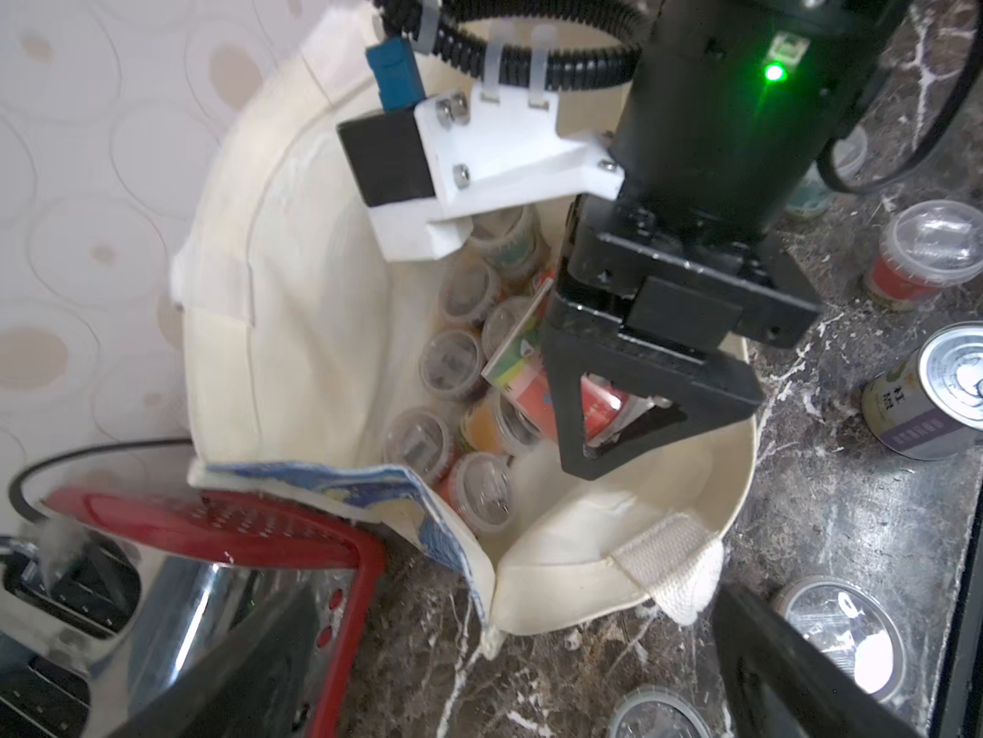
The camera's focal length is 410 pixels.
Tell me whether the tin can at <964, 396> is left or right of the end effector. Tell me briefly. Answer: Should be right.
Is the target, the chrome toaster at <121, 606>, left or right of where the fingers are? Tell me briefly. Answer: Left, I think.
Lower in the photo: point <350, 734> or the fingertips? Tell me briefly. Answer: In the photo, point <350, 734> appears lower than the fingertips.
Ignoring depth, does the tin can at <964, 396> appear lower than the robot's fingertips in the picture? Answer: No.
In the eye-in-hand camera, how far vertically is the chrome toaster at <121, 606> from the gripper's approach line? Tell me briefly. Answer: Go 16.4 centimeters down.
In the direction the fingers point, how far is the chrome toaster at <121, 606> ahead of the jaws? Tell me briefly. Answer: Estimated 11.2 centimeters.
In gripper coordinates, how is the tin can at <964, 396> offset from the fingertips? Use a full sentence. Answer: The gripper should go 30.0 centimeters right, 5.2 centimeters down and 17.5 centimeters forward.
